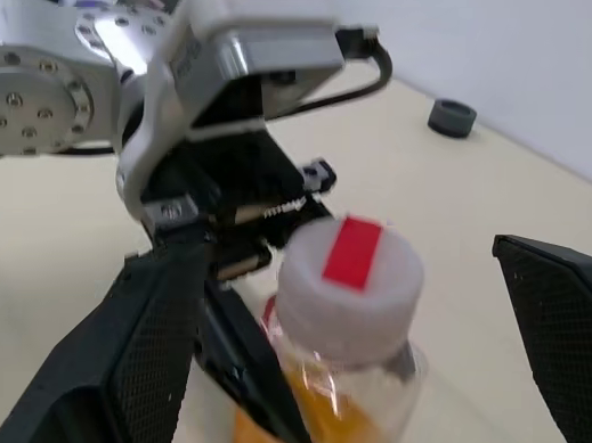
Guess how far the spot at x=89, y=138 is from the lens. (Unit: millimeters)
Looks like 211 millimeters.
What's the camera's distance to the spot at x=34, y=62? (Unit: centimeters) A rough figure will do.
The camera is 17 centimeters from the spot at x=34, y=62.
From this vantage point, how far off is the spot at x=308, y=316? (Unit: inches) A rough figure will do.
The camera is 4 inches from the spot at x=308, y=316.
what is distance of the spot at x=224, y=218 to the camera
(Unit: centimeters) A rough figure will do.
Somewhere near 15 centimeters.
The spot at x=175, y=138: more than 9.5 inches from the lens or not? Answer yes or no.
No.
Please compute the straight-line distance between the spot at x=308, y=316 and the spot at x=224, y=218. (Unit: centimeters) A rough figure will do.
roughly 5 centimeters
